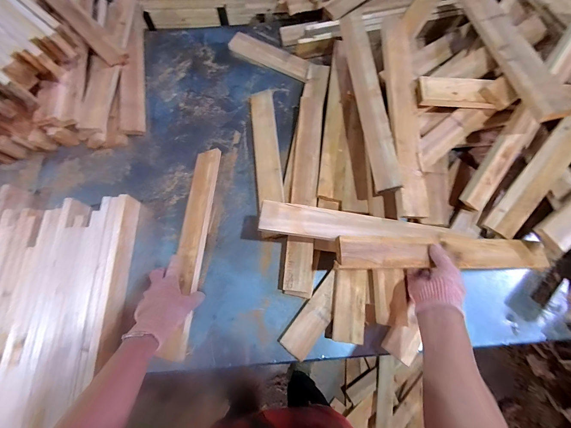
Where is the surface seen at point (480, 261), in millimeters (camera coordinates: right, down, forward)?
(409, 100, 525)

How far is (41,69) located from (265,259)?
723 millimetres

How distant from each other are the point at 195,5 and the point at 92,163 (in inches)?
35.62

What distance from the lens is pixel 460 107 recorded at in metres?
0.58

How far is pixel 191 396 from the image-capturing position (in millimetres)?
1202

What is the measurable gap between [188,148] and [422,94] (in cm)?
59.6

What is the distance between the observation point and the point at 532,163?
1.883 feet

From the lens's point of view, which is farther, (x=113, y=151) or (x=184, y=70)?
(x=184, y=70)

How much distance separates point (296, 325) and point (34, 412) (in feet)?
1.67

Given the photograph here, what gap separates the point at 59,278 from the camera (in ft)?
1.78

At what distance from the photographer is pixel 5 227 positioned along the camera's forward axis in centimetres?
58.0

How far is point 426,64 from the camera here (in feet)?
2.16

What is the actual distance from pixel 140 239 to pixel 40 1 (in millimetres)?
756

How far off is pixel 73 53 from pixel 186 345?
766mm

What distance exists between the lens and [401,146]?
1.766 feet

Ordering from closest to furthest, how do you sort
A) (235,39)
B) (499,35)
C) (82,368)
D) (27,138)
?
(82,368) < (499,35) < (27,138) < (235,39)

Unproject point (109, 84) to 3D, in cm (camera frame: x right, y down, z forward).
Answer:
(-50.3, -36.9, 71.5)

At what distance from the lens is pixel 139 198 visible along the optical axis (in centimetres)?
66.0

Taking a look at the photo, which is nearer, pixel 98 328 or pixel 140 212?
pixel 98 328

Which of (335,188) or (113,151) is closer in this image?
(335,188)

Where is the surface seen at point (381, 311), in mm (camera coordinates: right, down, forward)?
(190, 194, 495)

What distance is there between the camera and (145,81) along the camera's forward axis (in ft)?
2.50

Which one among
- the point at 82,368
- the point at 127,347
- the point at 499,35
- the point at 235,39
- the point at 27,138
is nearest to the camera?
the point at 127,347
